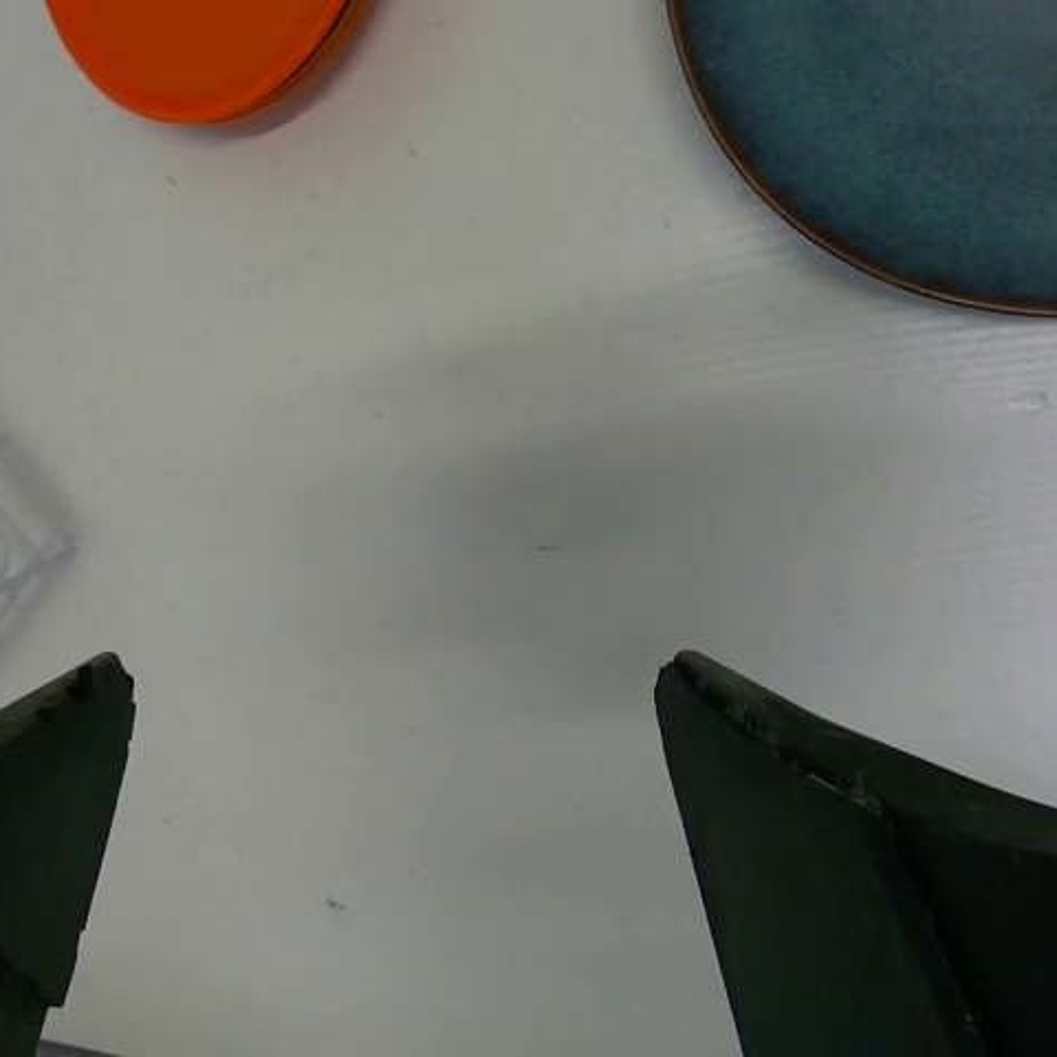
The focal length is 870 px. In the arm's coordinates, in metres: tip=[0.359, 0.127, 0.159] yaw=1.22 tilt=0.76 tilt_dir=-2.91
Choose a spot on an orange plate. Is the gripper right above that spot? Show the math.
Orange plate: at (197, 49)
Where the gripper would land: (621, 500)
Error right in the image: about -0.153 m
Error up in the image: about 0.156 m
Image right, in the arm's axes = (cos(yaw), sin(yaw)) = (cos(1.22), sin(1.22)) = (0.344, 0.939)
Image up, in the arm's axes = (-sin(yaw), cos(yaw)) = (-0.939, 0.344)
Move = error right * image right + error up * image up = -0.153 * (0.344, 0.939) + 0.156 * (-0.939, 0.344) = (-0.199, -0.090) m
Goal = tip + move = (0.359, 0.127) + (-0.199, -0.090) = (0.160, 0.037) m
Distance to move = sqrt((-0.199)^2 + (-0.090)^2) = 0.218 m
Lined up (within 0.02 m)? 0.218 >= 0.02, so no
